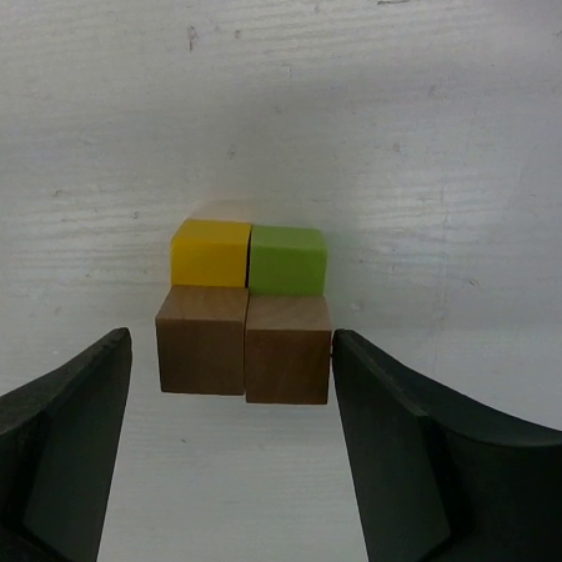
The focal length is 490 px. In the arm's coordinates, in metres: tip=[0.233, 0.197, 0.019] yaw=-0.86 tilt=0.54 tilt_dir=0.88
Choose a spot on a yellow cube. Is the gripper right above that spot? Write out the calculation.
Yellow cube: pixel (211, 252)
Spot straight below the gripper: (235, 332)
Gap right in the picture ≈ -0.009 m
Gap up in the picture ≈ 0.021 m
Picture right, in the arm's axes = (cos(yaw), sin(yaw)) = (cos(-0.86), sin(-0.86)) = (0.652, -0.758)
Picture up, in the arm's axes = (-sin(yaw), cos(yaw)) = (0.758, 0.652)
Move = gap right · picture right + gap up · picture up = -0.009 · (0.652, -0.758) + 0.021 · (0.758, 0.652) = (0.010, 0.021) m
New position = tip + move = (0.233, 0.197) + (0.010, 0.021) = (0.243, 0.218) m
Distance to move = √(0.010² + 0.021²) = 0.023 m
Lined up (within 0.02 m)? 0.023 ≥ 0.02, so no
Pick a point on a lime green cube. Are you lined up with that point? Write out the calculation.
Lime green cube: pixel (287, 260)
Spot straight below the gripper: (235, 332)
Gap right in the picture ≈ 0.015 m
Gap up in the picture ≈ 0.019 m
Picture right, in the arm's axes = (cos(yaw), sin(yaw)) = (cos(-0.86), sin(-0.86)) = (0.652, -0.758)
Picture up, in the arm's axes = (-sin(yaw), cos(yaw)) = (0.758, 0.652)
Move = gap right · picture right + gap up · picture up = 0.015 · (0.652, -0.758) + 0.019 · (0.758, 0.652) = (0.024, 0.001) m
New position = tip + move = (0.233, 0.197) + (0.024, 0.001) = (0.257, 0.198) m
Distance to move = √(0.024² + 0.001²) = 0.024 m
Lined up (within 0.02 m)? 0.024 ≥ 0.02, so no
